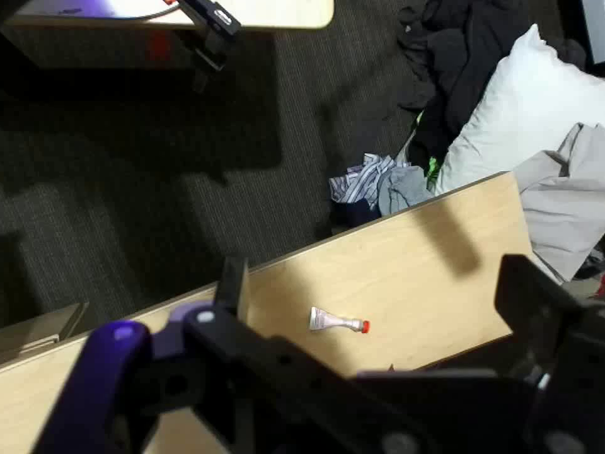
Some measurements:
the illegible red-capped tube at column 332, row 321 depth estimate = 60.0 centimeters
point column 538, row 102 depth estimate = 101.6 centimeters
point column 159, row 189 depth estimate = 132.4 centimeters
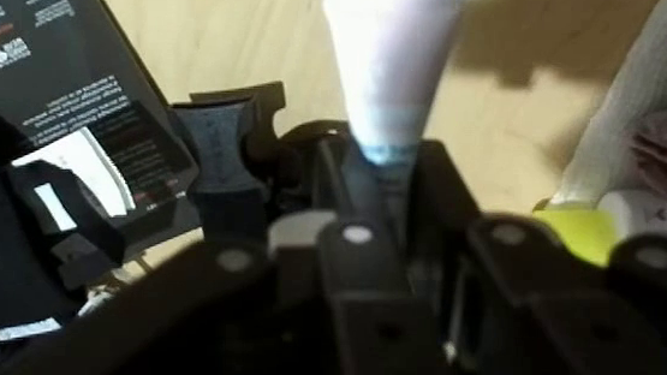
the small white tube at column 392, row 45 depth estimate = 15.9 centimeters
point column 529, row 239 depth estimate = 13.3 centimeters
point column 553, row 345 depth estimate = 10.5 centimeters
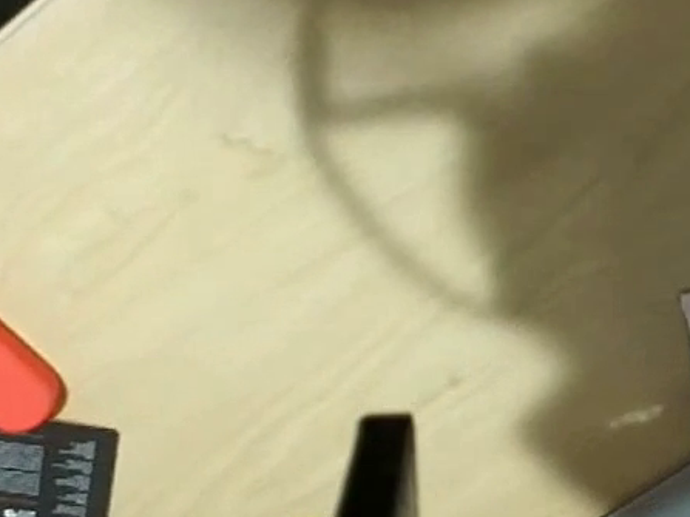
point column 372, row 460 depth estimate = 14.0 centimeters
point column 630, row 422 depth estimate = 54.4 centimeters
point column 676, row 298 depth estimate = 51.3 centimeters
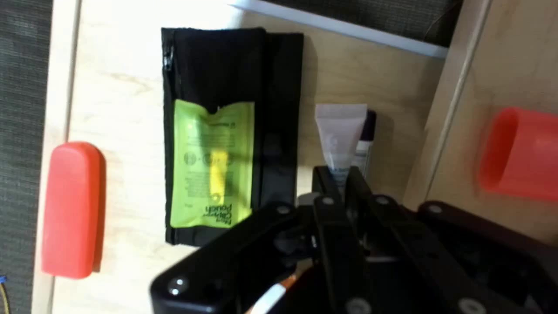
the green packet at column 213, row 166 depth estimate = 23.7 centimeters
point column 461, row 36 depth estimate = 17.2 centimeters
the red case at column 69, row 209 depth estimate = 26.1 centimeters
